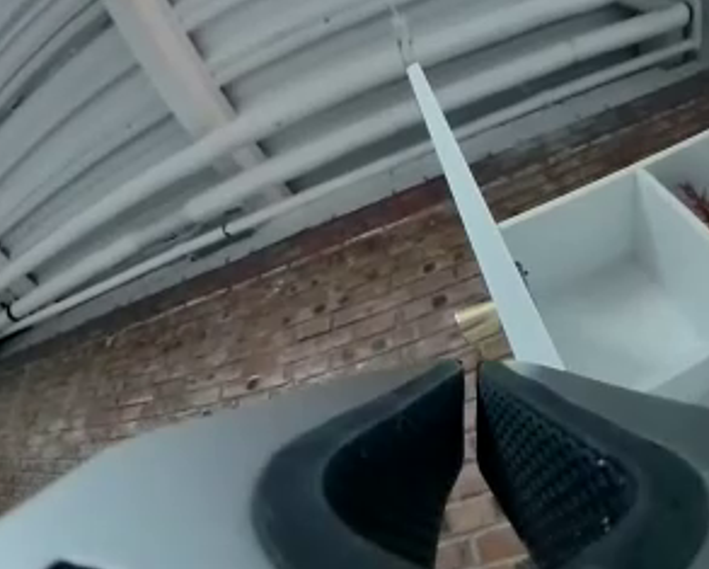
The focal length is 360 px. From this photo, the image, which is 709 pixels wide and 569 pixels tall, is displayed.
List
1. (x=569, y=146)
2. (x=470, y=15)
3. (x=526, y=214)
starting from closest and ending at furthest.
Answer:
1. (x=526, y=214)
2. (x=569, y=146)
3. (x=470, y=15)

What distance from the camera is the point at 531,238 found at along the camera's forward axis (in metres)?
0.559

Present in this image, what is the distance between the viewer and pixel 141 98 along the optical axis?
138.8 centimetres

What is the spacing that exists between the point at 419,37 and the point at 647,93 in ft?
2.982

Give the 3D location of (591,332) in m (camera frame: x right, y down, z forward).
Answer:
(0.421, 0.111, 0.594)

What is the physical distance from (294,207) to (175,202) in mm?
680

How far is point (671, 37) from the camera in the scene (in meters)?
0.760

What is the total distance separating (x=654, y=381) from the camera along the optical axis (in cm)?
30.9

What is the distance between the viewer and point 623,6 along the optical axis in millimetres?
899

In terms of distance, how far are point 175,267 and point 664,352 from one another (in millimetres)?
1743

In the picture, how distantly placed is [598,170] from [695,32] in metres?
0.697

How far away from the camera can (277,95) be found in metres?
1.385

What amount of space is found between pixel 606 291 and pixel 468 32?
2.529 feet

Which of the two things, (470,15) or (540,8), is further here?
(470,15)

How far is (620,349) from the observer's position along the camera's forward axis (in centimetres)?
54.9

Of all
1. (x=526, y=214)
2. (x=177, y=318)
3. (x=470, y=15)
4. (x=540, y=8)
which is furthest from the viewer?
(x=177, y=318)

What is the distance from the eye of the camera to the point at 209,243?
1.400 m

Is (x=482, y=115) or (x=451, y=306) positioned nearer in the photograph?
(x=451, y=306)

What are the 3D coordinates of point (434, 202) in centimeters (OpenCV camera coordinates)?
(25.2, -26.2, 115.2)

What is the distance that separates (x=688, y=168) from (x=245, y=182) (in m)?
1.229

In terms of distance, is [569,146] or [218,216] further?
[218,216]

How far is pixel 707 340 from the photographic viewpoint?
0.437 metres

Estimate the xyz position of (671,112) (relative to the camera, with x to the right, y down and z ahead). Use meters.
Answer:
(1.037, -0.529, 0.818)
